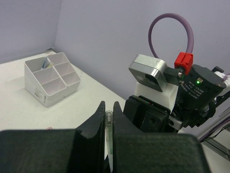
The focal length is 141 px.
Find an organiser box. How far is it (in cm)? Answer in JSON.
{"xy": [50, 84], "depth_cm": 56.2}
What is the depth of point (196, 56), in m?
0.620
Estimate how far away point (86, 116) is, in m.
0.610
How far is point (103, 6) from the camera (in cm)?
69.8
